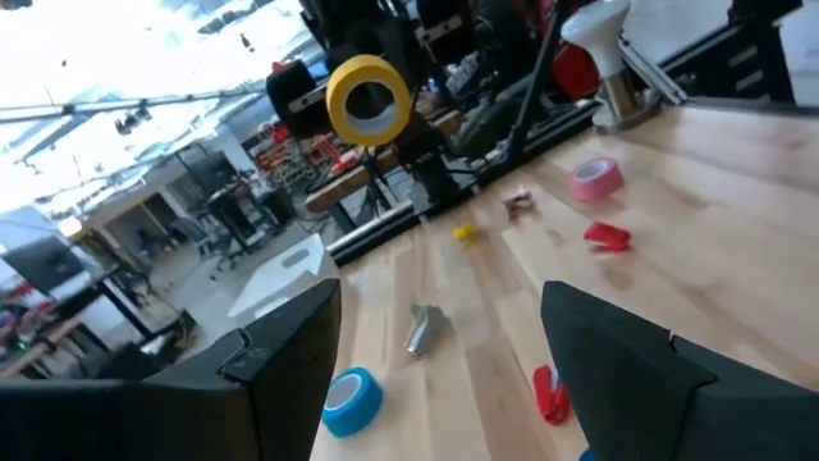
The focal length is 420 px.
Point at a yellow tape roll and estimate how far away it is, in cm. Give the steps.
Location: (365, 69)
Edges: (356, 57), (380, 143)
Size in pixels = √((380 − 356)² + (143 − 57)²) = 89 px
Actual size ≈ 6.4 cm
Depth = focal length × actual size ÷ size in pixels = 420 × 6.4 ÷ 89 = 30.2 cm
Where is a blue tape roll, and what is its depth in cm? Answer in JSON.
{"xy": [353, 395], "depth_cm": 38.3}
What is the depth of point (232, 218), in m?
4.929
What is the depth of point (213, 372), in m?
0.060
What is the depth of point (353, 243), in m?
0.831
